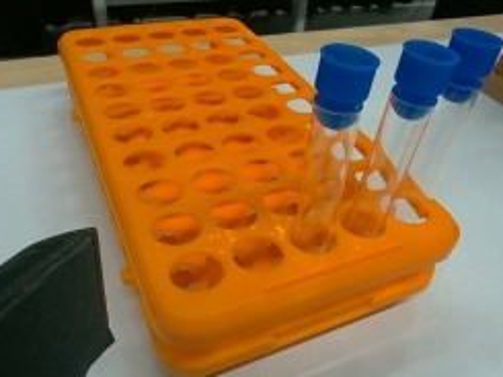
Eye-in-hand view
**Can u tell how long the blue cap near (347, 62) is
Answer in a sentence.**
The span of the blue cap near (347, 62) along its longest direction is 2.3 cm.

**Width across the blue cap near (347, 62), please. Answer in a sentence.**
The blue cap near (347, 62) has a width of 1.5 cm.

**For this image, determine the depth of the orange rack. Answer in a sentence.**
The camera is separated from the orange rack by 22.9 cm.

